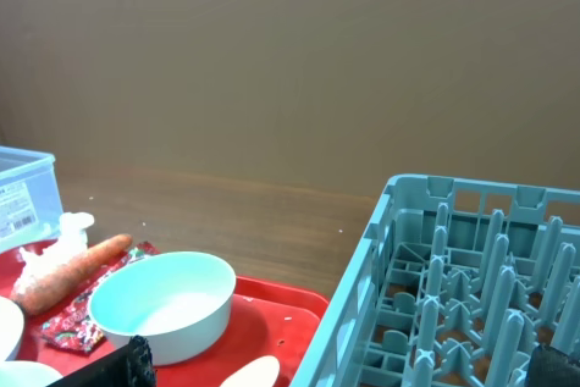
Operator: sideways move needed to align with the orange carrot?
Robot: Left 27.4cm.
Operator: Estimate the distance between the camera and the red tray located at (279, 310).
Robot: Approximately 38.4cm.
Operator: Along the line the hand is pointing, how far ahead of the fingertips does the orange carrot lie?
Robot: Approximately 24.0cm.
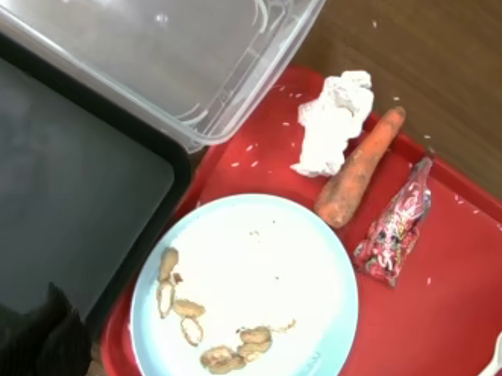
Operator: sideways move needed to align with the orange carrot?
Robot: Right 1.5cm.
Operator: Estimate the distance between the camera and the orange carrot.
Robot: Approximately 42.1cm.
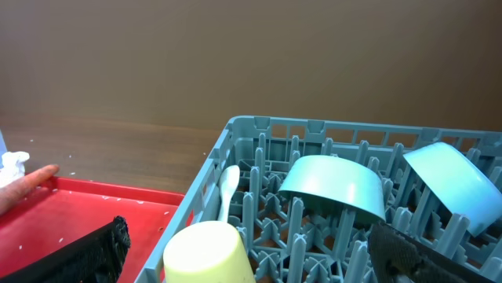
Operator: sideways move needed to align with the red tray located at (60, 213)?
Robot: Left 27.5cm.
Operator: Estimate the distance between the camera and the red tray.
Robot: Approximately 36.5cm.
